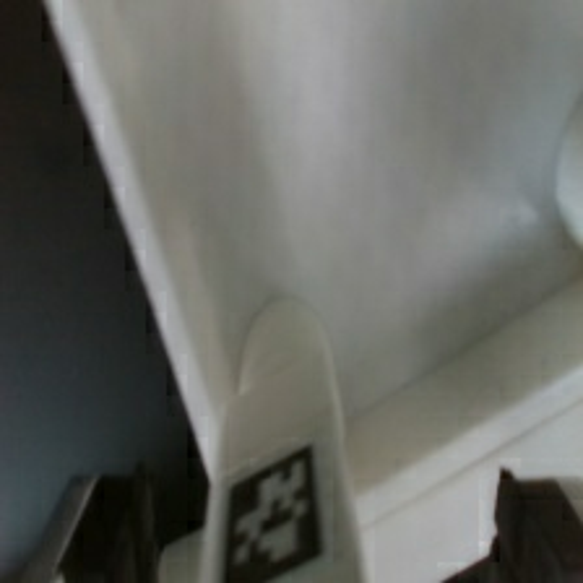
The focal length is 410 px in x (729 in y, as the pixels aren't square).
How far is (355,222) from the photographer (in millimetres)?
139

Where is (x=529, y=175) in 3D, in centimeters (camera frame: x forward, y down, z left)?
(13.7, -2.1, -7.8)

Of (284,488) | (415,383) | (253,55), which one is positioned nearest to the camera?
(284,488)

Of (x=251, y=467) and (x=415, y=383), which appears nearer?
(x=251, y=467)

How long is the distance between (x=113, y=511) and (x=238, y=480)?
0.03 meters

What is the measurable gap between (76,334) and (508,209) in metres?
0.15

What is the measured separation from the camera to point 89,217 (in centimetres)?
13.7

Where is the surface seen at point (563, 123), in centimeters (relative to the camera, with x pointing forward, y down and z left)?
(13.4, -3.0, -8.7)

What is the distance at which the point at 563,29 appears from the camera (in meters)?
0.13

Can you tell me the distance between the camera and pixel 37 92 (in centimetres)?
12.9

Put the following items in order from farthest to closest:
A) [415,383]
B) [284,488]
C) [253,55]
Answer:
[415,383] > [253,55] > [284,488]

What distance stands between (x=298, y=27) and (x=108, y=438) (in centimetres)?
10.7

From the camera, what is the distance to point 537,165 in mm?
136

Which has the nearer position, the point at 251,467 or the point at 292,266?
the point at 251,467

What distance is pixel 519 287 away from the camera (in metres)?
0.14

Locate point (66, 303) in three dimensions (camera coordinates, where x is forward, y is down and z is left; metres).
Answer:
(0.143, 0.003, 0.079)

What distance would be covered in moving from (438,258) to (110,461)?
0.13 m

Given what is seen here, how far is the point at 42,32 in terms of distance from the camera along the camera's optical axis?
0.412 ft

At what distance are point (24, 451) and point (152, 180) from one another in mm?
86

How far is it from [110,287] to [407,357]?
0.345 feet

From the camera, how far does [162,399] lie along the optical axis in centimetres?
15.1

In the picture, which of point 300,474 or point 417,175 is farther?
point 417,175

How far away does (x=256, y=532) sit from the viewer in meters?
0.08
